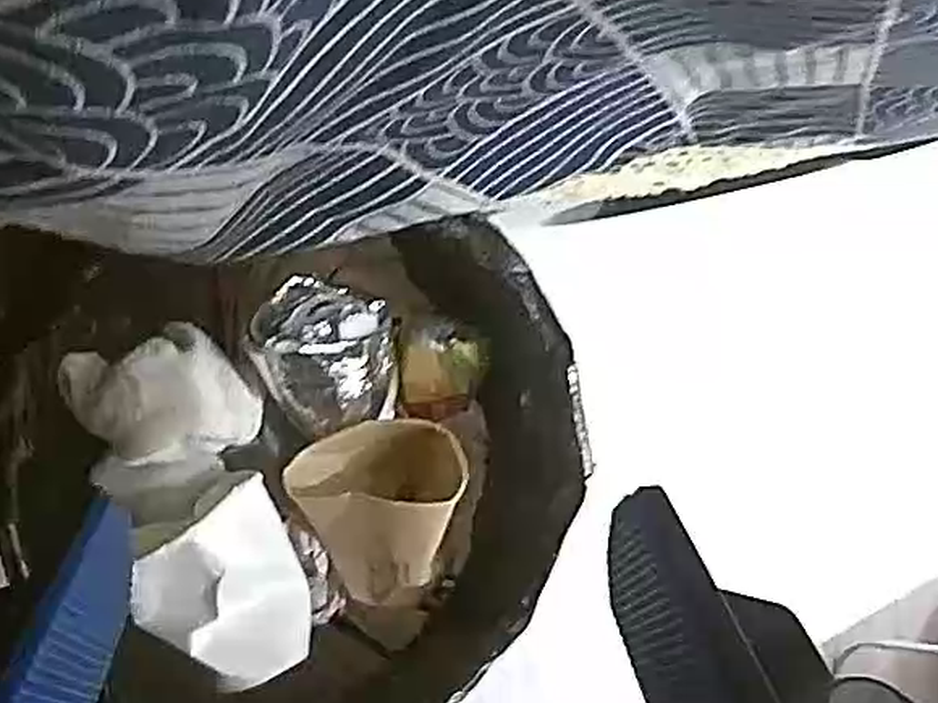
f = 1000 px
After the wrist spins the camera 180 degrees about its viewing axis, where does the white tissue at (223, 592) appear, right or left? Right
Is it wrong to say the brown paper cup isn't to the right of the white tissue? Yes
